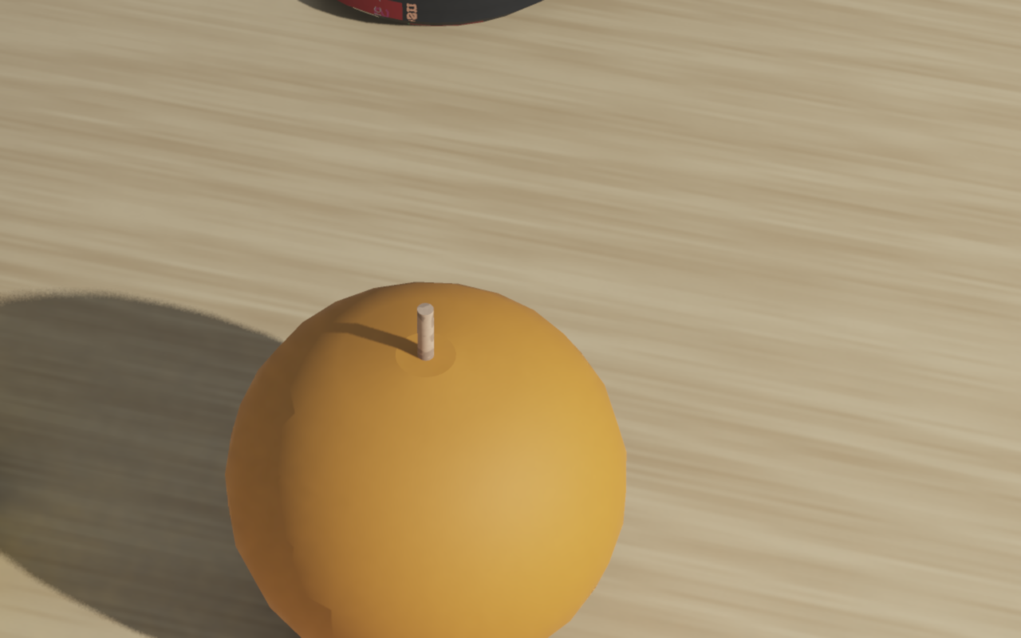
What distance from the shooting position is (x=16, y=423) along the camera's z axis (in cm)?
43.7

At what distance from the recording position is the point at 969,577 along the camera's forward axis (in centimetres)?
41.7

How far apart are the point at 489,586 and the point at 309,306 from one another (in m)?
0.109

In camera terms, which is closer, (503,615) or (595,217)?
(503,615)

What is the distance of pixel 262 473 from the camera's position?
371mm

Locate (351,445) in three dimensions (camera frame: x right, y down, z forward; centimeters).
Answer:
(-2.4, 1.9, 36.2)

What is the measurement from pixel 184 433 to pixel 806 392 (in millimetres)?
114

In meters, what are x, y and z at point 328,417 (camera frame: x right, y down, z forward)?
(-0.028, 0.015, 0.366)

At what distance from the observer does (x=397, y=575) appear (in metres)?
0.362

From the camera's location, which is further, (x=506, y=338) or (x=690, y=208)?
(x=690, y=208)

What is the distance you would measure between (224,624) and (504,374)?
7.5 cm

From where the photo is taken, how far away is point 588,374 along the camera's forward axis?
15.06 inches

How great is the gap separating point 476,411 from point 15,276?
135 mm

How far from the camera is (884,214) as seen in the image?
0.478 metres

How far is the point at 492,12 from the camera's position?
0.507 m

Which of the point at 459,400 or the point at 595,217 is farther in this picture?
the point at 595,217

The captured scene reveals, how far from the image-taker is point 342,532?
362mm

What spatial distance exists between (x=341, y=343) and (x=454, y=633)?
0.157ft

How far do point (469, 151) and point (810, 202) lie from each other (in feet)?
0.228

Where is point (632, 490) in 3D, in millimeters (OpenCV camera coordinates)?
(22, 31, 429)

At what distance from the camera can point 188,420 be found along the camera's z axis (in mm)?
438
